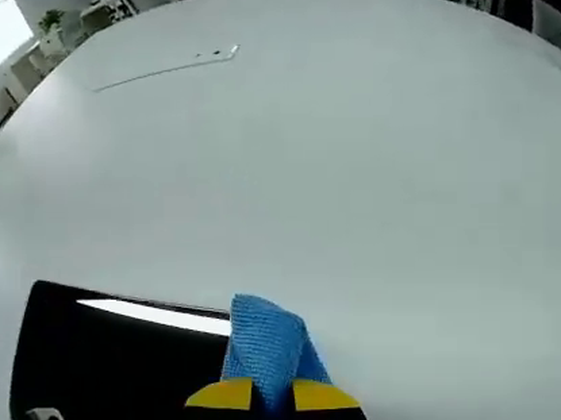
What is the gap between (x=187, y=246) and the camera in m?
0.206

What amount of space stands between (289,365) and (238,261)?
11.2cm

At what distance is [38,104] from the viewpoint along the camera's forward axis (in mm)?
489

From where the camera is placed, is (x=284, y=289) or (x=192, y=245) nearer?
(x=284, y=289)

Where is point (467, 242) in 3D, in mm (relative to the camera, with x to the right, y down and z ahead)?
(147, 20, 188)

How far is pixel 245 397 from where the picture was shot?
74mm

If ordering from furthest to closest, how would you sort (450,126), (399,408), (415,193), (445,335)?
(450,126), (415,193), (445,335), (399,408)

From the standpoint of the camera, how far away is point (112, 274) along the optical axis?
0.197 m

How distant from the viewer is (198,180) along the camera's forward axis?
0.244m

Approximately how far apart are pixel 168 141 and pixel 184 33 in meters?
0.399

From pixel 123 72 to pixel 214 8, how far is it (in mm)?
345

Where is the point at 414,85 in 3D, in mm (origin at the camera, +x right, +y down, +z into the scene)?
(171, -163, 310)

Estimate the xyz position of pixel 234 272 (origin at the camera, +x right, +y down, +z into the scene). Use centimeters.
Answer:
(-3.1, 4.3, 19.0)

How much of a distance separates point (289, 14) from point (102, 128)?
1.426ft

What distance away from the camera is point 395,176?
0.745 ft

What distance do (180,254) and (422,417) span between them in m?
0.205

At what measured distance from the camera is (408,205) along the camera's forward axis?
209mm

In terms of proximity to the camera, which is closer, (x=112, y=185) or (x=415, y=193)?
(x=415, y=193)

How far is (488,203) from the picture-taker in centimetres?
20.7

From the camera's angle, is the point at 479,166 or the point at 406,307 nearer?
the point at 406,307

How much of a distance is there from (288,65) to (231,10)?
395mm

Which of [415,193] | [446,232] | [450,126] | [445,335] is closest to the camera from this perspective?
[445,335]

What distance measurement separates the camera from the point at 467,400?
4.90 inches
